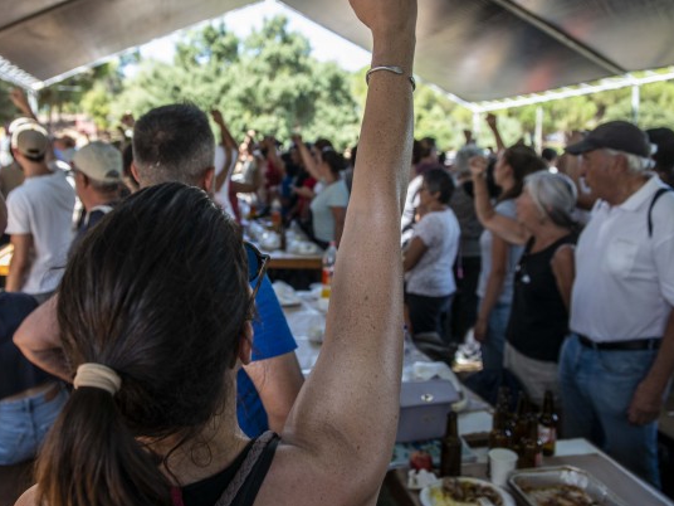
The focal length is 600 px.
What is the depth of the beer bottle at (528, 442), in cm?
224.8
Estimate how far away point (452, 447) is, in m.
2.18
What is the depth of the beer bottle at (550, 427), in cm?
232.2
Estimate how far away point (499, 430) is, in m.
2.35
